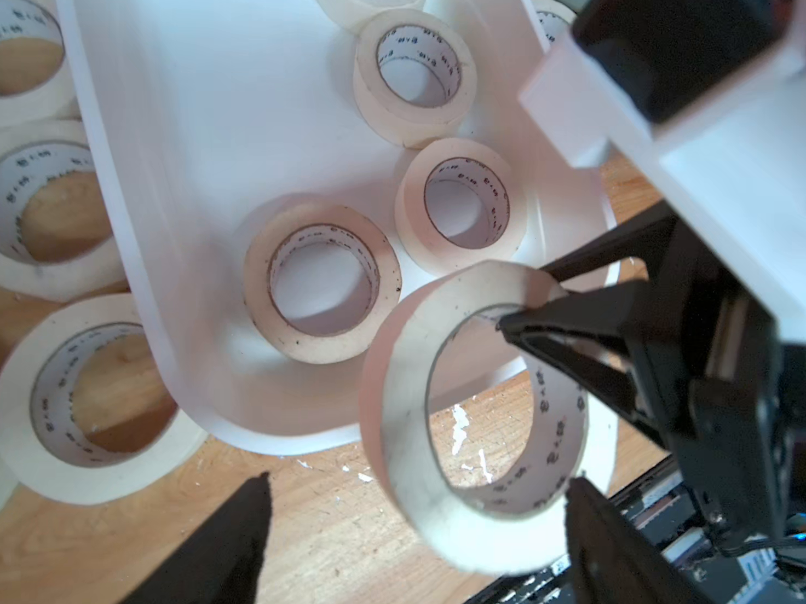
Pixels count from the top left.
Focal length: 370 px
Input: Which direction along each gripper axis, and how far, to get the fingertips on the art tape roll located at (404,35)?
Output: Left by 7 mm; up by 129 mm; forward by 344 mm.
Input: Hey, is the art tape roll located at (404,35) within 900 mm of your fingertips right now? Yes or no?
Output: Yes.
